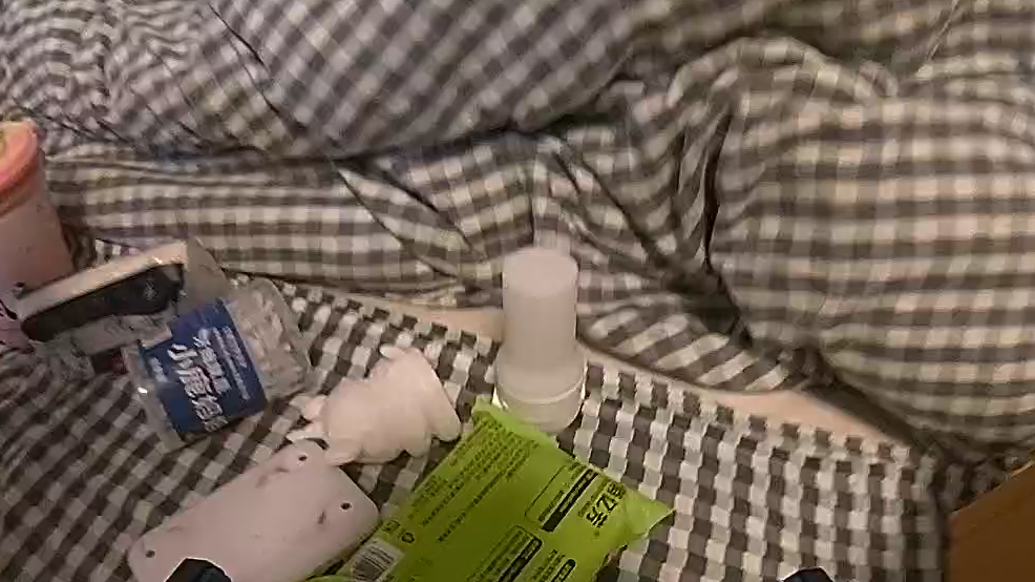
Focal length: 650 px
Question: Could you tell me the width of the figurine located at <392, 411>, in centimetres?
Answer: 6.3

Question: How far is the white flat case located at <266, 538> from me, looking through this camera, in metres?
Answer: 0.255

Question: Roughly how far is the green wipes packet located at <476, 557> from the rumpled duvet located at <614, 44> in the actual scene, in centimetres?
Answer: 23.2

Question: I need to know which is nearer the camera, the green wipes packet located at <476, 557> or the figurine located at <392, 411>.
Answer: green wipes packet

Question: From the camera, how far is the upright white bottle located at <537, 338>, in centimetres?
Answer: 28.5

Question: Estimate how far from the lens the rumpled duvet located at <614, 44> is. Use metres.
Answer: 0.267

